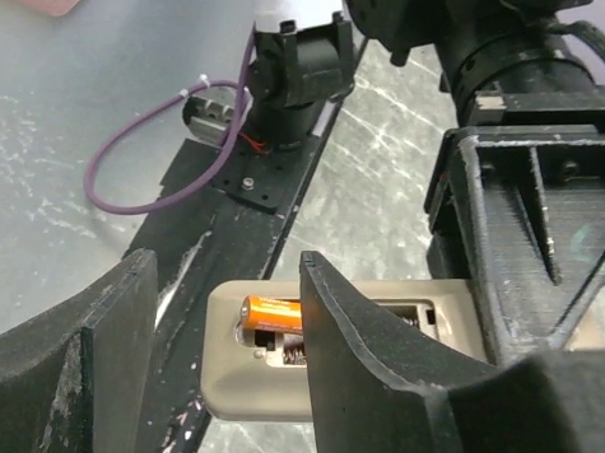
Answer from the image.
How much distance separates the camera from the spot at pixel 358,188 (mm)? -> 572
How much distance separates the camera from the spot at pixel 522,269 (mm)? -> 190
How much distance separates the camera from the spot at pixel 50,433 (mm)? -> 70
